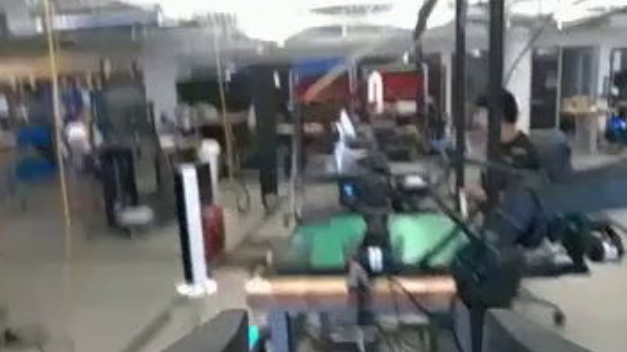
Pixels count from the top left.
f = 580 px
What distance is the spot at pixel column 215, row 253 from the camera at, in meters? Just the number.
4.66
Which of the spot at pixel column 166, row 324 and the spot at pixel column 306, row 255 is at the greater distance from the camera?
spot at pixel column 166, row 324
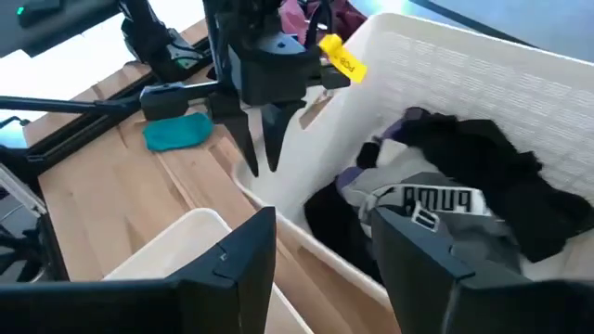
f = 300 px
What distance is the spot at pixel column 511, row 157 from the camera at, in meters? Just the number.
0.35
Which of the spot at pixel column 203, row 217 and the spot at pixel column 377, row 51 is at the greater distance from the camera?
spot at pixel column 377, row 51
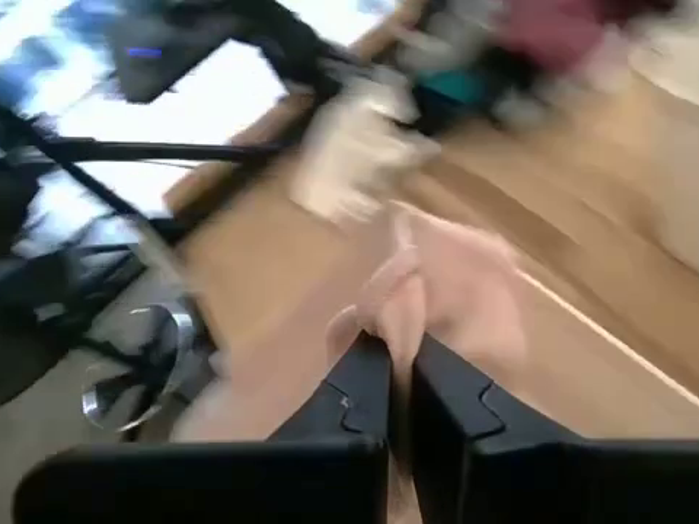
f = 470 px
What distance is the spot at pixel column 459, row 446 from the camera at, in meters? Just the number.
0.06
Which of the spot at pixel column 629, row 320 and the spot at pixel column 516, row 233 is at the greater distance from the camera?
spot at pixel column 516, row 233
